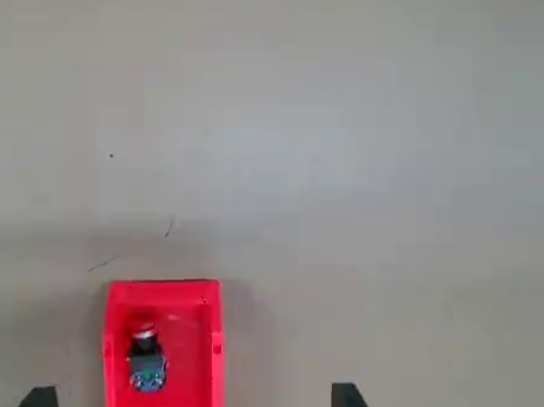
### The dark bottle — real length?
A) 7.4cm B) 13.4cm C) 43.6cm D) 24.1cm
A) 7.4cm

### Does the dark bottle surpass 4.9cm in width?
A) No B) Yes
A) No

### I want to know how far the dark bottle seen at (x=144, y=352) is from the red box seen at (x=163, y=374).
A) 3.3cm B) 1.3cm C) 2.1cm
A) 3.3cm

